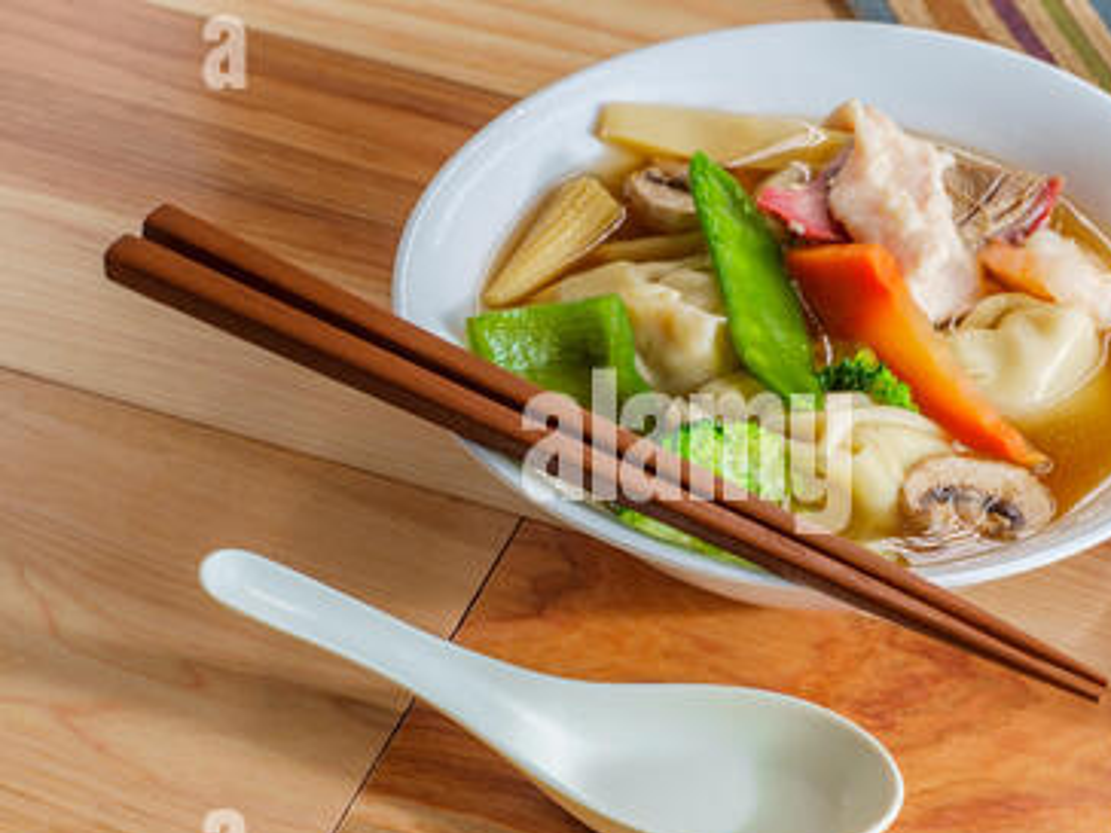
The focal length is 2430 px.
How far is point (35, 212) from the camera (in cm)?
56.5
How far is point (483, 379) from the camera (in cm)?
44.2
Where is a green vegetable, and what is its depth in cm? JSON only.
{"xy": [752, 282], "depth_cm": 52.8}
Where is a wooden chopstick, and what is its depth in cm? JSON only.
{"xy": [502, 428], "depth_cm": 43.7}
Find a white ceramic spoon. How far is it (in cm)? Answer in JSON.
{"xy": [618, 739], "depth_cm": 46.2}
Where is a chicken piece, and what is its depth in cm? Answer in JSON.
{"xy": [908, 212], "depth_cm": 52.6}
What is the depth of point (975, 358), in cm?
52.6
